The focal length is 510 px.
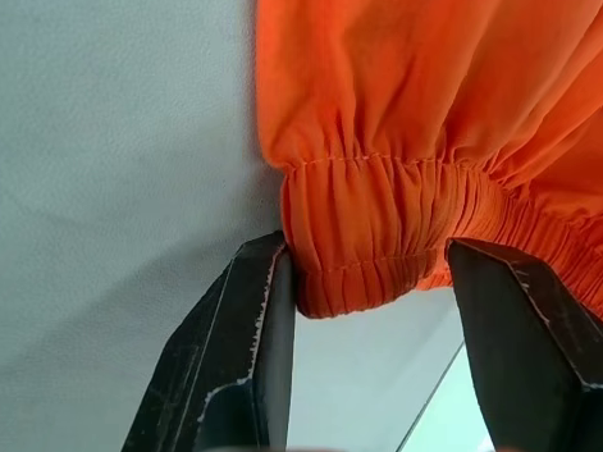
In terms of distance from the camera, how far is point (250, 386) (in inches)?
2.46

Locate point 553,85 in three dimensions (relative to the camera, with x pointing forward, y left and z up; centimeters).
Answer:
(10.2, -5.3, 3.0)

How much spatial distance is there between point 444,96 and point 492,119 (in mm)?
14

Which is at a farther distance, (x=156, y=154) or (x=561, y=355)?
(x=156, y=154)

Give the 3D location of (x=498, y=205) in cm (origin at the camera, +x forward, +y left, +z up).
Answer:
(12.3, -4.9, 0.5)

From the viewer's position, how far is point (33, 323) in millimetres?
87

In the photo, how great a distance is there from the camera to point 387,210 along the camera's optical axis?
95 mm

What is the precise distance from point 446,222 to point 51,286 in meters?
0.074

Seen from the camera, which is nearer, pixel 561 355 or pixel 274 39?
pixel 561 355

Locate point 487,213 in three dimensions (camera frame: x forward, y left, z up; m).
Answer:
(0.120, -0.045, 0.003)

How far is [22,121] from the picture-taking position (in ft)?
0.237

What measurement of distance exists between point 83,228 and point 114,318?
0.065 feet

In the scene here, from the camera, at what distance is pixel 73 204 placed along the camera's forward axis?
0.267 feet

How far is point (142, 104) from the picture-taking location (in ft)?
0.263

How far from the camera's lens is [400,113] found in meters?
0.093

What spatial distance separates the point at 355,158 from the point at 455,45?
0.027m

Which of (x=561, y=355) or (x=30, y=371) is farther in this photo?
(x=30, y=371)

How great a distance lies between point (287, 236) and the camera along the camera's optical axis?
95mm

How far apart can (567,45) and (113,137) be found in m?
0.083

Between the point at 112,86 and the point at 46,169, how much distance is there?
16mm

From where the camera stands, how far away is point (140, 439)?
0.059 meters
